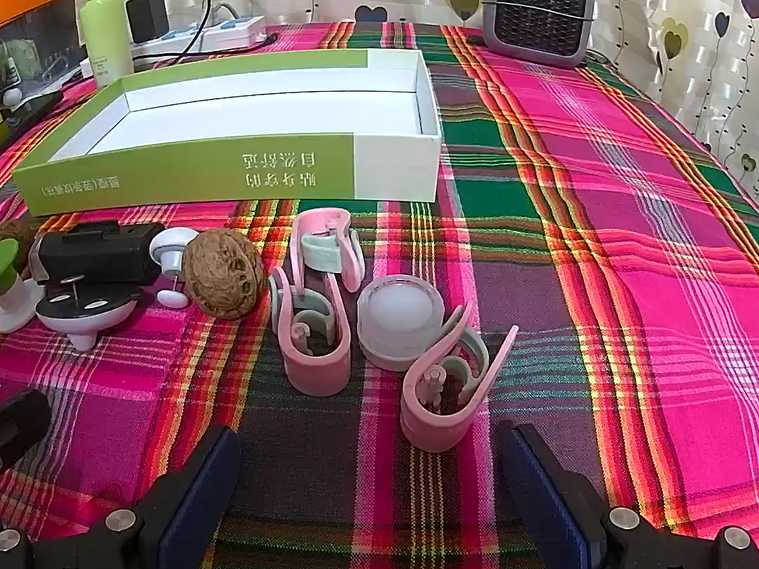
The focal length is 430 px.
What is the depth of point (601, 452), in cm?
11.5
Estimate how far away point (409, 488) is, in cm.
11.2
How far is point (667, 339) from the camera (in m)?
0.141
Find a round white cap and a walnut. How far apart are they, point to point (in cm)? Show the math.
Round white cap: pixel (402, 318), depth ≈ 13.2 cm
Walnut: pixel (225, 274), depth ≈ 13.4 cm
Offset across the image ≈ 5.9 cm
Depth offset = 13.4 - 13.2 = 0.2 cm
Total distance = √(offset across the image² + depth offset²) = √(5.9² + 0.2²) = 5.9 cm
